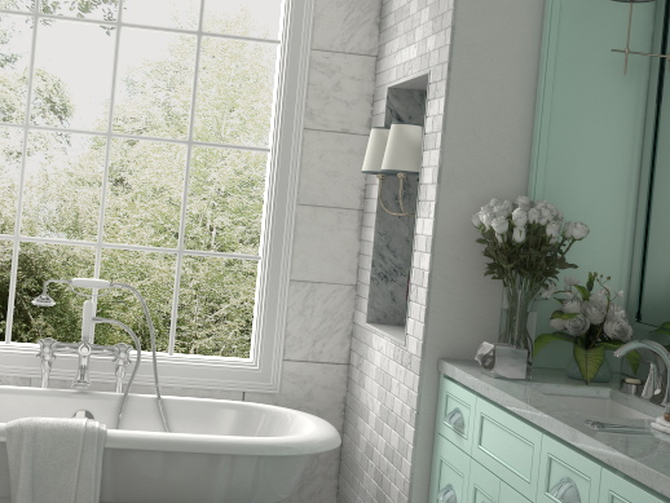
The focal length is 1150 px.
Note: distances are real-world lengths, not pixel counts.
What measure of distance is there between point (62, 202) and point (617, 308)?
7.02 m

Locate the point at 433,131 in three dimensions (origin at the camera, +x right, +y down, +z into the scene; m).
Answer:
(0.38, -0.47, 4.47)

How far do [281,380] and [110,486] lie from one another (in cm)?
133

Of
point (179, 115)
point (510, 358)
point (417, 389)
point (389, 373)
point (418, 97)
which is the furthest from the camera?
point (179, 115)

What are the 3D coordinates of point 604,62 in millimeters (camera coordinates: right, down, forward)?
(1029, -723, 4414)

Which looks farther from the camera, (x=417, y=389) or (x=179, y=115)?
(x=179, y=115)

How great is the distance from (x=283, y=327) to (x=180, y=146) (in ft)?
17.1

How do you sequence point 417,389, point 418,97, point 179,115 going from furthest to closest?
1. point 179,115
2. point 418,97
3. point 417,389

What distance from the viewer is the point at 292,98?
5.46m

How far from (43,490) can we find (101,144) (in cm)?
643

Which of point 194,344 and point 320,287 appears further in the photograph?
point 194,344

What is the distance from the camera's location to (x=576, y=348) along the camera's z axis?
406 cm

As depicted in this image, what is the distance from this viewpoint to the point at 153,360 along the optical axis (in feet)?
17.0

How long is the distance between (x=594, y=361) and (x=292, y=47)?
225cm

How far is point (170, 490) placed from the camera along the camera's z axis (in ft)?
14.5

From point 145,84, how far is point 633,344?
7343 mm

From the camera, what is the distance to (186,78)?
10.4 m

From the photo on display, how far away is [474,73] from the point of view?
14.4 feet

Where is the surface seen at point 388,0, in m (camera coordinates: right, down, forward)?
(0.25, -1.19, 5.40)

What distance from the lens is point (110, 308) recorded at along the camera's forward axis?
10374 mm

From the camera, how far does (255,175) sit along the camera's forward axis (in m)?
10.6

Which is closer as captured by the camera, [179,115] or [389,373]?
[389,373]

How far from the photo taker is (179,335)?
1051 centimetres
